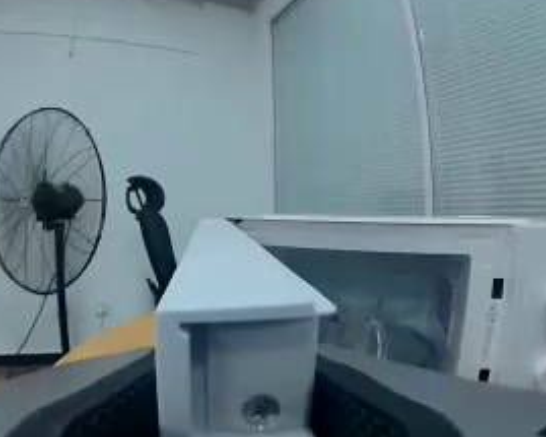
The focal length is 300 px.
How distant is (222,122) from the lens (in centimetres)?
203.5

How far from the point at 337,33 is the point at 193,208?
1343 mm

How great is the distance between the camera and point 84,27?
1584mm

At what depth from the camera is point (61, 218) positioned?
1102 millimetres

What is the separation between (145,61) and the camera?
5.892 feet

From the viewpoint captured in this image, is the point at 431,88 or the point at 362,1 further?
the point at 362,1

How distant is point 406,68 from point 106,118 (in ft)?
5.522

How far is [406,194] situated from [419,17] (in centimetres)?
72.0

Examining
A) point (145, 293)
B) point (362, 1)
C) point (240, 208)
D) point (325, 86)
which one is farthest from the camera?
point (240, 208)

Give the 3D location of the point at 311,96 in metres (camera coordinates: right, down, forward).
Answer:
(0.229, -0.687, 1.667)

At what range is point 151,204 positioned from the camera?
119.8 centimetres

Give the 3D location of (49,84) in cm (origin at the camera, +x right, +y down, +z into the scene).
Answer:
(-137.3, -82.5, 150.2)

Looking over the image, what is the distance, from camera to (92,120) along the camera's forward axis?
164.3 centimetres

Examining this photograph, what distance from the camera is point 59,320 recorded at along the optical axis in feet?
3.681

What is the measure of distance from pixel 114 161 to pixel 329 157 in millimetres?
1274

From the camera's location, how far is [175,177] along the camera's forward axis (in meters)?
1.887

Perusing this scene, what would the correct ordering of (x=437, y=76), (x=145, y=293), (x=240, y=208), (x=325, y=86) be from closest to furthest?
(x=437, y=76)
(x=325, y=86)
(x=145, y=293)
(x=240, y=208)

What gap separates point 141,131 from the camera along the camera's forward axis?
178.8cm

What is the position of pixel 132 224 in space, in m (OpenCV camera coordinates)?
(-0.858, 0.046, 1.769)

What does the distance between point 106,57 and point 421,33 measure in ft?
5.968

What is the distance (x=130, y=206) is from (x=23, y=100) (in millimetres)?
1136

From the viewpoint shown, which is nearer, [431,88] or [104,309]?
[431,88]

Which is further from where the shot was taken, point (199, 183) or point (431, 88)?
point (199, 183)
